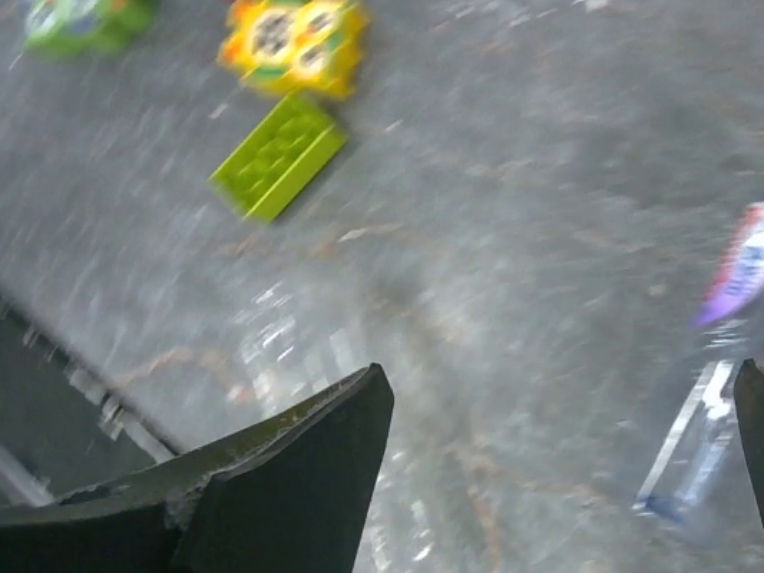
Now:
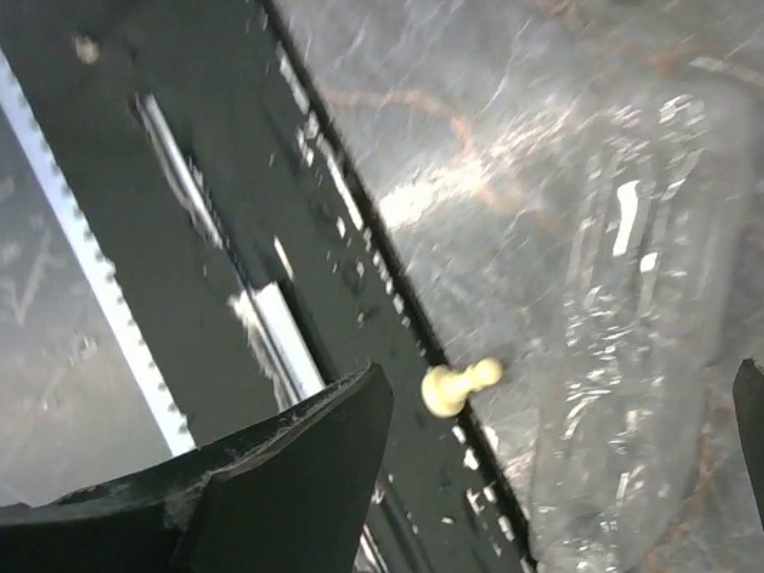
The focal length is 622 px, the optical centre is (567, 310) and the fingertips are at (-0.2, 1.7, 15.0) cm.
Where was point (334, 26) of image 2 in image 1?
[100, 332]
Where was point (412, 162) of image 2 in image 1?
[188, 399]
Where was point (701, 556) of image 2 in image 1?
out of view
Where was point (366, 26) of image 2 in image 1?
[122, 321]
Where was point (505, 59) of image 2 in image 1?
[221, 298]
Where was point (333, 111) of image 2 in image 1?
[123, 389]
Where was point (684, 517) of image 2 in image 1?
[491, 567]
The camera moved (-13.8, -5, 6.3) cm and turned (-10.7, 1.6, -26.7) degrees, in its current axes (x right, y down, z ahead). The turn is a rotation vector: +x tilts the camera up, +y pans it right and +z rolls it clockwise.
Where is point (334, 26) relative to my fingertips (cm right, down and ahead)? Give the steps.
In image 1: (100, 332)
Lens distortion: small
Without the rotation = (100, 332) rotated by (10.7, -1.6, 26.7) degrees = (122, -14)
Disparity in x = 122 - 334 = -212 px
Pixels from centre = 122 - 567 = -445 px
Depth = (focal length · move right - pixels from centre · move ahead) / disparity = (622 · (-13.8) - (-445) · 6.3) / (-212) = (-8583.6 - (-2803.5)) / (-212) = -5780.1 / (-212) = 27.3 cm
Right of the camera ≈ -10.3 cm
Down from the camera ≈ -12.6 cm
From the fingertips = (right, down, depth) - fingertips = (-10.3, -12.6, 27.3) - (-0.2, 1.7, 15.0) = (-10.1, -14.3, 12.3) cm
Between the fingers? no
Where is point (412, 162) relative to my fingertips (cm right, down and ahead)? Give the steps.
In image 1: (188, 399)
Lens distortion: small
Without the rotation = (188, 399) rotated by (10.7, -1.6, 26.7) degrees = (185, 97)
Disparity in x = 185 - 412 = -227 px
Pixels from centre = 185 - 567 = -382 px
Depth = (focal length · move right - pixels from centre · move ahead) / disparity = (622 · (-13.8) - (-382) · 6.3) / (-227) = (-8583.6 - (-2406.6)) / (-227) = -6177 / (-227) = 27.2 cm
Right of the camera = (x - centre x) · depth / focal length = (412 - 567) · 27.2 / 622 = -6.8 cm
Down from the camera = (y - centre y) · depth / focal length = (162 - 310) · 27.2 / 622 = -6.5 cm
From the fingertips = (right, down, depth) - fingertips = (-6.8, -6.5, 27.2) - (-0.2, 1.7, 15.0) = (-6.6, -8.2, 12.2) cm
Between the fingers? no
